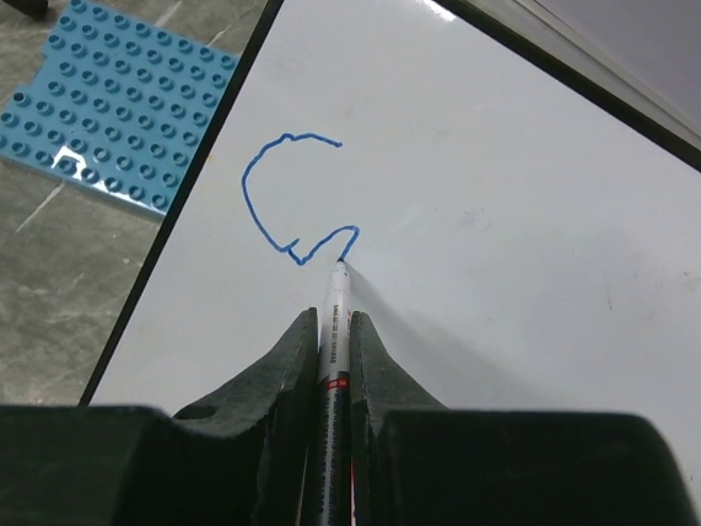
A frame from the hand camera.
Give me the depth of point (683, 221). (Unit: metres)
Approx. 0.167 metres.

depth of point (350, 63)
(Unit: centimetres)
Approx. 18.4 centimetres.

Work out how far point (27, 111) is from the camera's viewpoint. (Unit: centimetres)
Approx. 31.9 centimetres.

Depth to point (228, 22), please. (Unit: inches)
Approx. 14.6 inches.

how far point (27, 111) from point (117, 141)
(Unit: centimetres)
Approx. 6.2 centimetres.

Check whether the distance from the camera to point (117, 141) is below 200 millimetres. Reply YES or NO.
NO.

